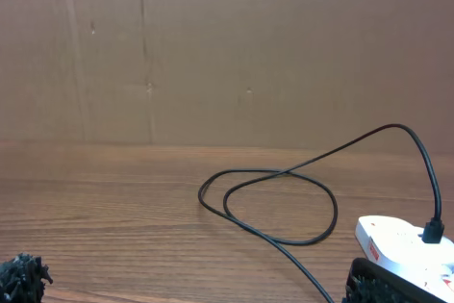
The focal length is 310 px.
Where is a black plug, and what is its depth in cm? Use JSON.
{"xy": [434, 227], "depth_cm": 27.8}
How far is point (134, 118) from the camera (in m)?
0.63
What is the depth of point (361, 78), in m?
0.55
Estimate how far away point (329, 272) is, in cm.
33.0
